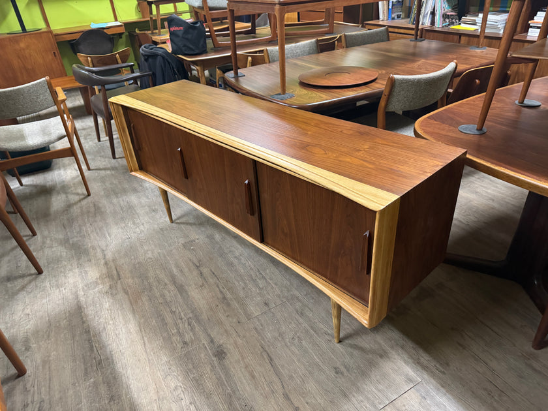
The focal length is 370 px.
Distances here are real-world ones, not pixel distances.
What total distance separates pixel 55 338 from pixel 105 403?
16.8 inches

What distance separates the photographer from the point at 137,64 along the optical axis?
19.2 feet

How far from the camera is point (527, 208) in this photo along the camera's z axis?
1404mm

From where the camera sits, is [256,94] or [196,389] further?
[256,94]

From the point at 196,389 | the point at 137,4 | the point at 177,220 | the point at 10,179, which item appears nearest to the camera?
the point at 196,389

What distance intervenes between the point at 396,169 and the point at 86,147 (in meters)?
3.08

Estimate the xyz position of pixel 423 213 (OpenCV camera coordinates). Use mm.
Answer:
(420, 23, 1026)

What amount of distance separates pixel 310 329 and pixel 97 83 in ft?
7.18

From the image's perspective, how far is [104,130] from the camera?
11.5 feet

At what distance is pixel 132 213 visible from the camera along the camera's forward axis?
2.29m

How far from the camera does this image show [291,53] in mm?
2613

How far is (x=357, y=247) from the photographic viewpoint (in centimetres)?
101

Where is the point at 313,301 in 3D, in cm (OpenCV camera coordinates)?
(17, 41, 156)

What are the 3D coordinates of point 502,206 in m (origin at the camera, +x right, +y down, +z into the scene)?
(1.27, 0.01, 2.04)

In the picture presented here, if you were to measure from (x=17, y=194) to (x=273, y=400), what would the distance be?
7.84 ft

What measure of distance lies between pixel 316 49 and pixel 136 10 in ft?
13.6

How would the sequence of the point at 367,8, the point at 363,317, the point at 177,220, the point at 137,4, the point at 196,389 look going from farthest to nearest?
1. the point at 137,4
2. the point at 367,8
3. the point at 177,220
4. the point at 196,389
5. the point at 363,317

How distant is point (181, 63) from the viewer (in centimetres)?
302

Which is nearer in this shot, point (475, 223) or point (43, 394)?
point (43, 394)

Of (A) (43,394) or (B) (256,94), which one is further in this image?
(B) (256,94)

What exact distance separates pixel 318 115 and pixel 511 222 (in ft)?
4.12

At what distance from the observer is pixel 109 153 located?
3.13 meters

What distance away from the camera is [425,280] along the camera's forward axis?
161 cm
